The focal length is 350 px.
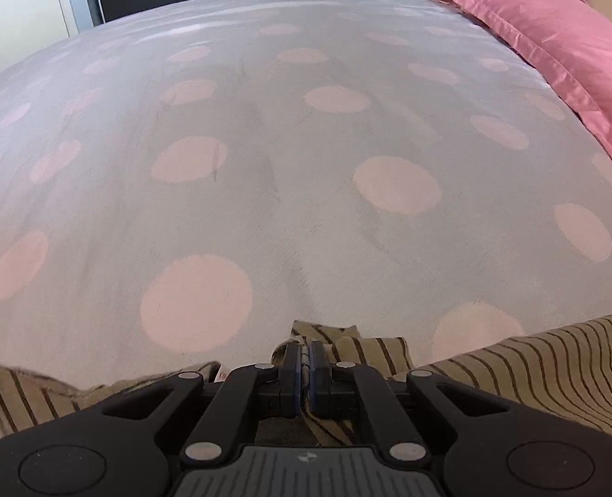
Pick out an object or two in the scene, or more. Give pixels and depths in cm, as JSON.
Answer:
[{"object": "bed cover", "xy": [257, 166], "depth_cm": 27.8}]

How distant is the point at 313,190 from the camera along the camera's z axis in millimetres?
261

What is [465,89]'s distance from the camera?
1.292 ft

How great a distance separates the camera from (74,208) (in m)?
0.253

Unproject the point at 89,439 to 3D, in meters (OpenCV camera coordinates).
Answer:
(-0.046, 0.039, 0.055)

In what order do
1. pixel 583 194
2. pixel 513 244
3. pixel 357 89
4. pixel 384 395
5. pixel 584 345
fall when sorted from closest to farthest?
pixel 384 395
pixel 584 345
pixel 513 244
pixel 583 194
pixel 357 89

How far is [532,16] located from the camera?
496 mm

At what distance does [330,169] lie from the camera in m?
0.277

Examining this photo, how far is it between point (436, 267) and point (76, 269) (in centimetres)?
25.2

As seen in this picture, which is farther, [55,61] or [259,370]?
[55,61]

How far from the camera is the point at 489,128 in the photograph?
333mm

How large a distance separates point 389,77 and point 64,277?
413 millimetres

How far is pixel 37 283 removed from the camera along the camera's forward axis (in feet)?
0.674

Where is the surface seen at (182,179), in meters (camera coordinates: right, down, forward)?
(-0.100, -0.057, 0.269)

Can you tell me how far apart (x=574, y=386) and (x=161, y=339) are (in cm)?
24.4

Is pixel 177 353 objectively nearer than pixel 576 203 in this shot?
Yes

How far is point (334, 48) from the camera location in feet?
1.502

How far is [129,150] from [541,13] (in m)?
0.800
